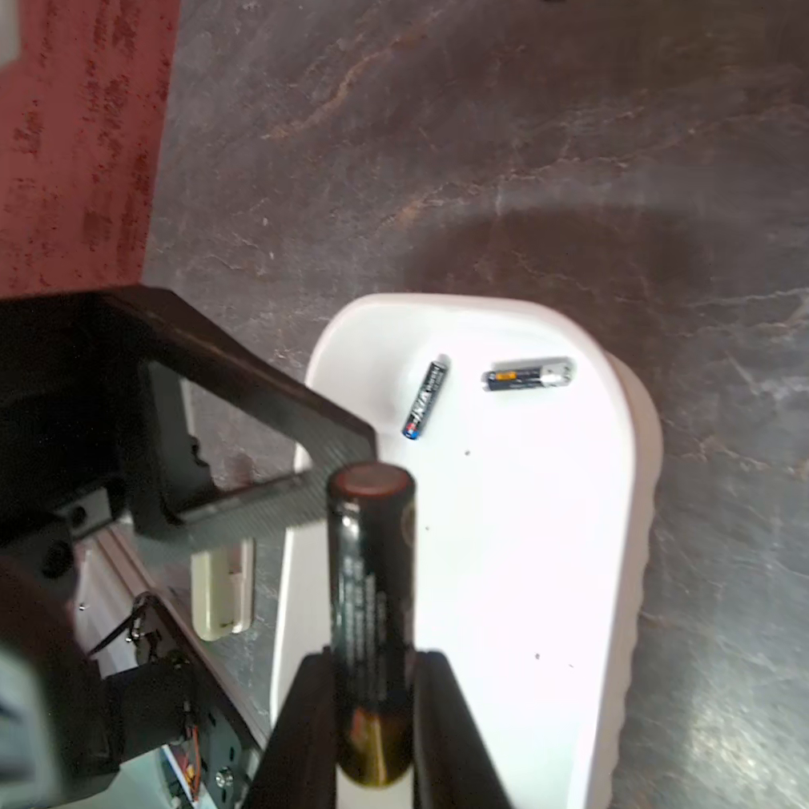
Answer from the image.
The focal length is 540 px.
width across the black battery near column 372, row 514 (inches):
0.5
length estimate for the black battery near column 372, row 514 (inches):
1.9
the black battery near column 372, row 514 depth (from camera) (inches):
3.0
line length the black battery near column 372, row 514 to the blue-tipped battery near column 425, row 397 (inches):
8.5
